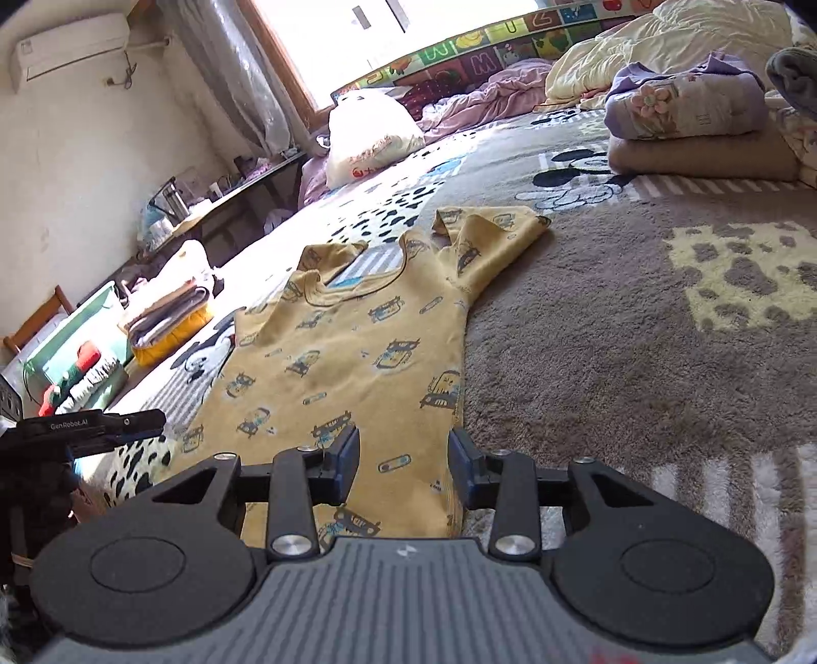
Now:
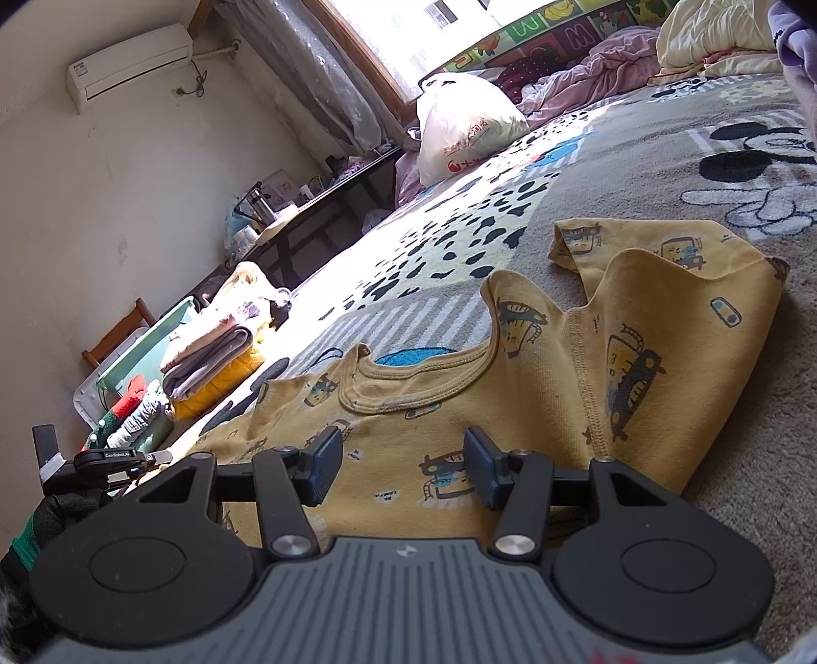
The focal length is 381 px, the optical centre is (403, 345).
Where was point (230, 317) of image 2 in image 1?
[193, 278]
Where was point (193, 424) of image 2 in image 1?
[152, 369]
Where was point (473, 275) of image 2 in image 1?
[385, 241]
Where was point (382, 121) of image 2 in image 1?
[291, 127]
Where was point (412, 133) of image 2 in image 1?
[320, 140]
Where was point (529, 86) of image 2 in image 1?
[430, 105]
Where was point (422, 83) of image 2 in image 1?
[335, 95]
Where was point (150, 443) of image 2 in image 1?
[108, 393]
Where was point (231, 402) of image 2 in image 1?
[197, 342]
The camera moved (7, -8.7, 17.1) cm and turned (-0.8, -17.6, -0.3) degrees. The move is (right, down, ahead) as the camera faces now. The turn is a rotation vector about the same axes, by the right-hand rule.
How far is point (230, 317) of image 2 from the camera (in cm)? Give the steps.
Match in image 1: (193, 278)
Lens distortion: too large to triangulate
Depth ≈ 49.2 cm
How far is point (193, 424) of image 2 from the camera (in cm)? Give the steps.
Match in image 1: (152, 369)
Lens distortion: too large to triangulate
Depth ≈ 49.8 cm
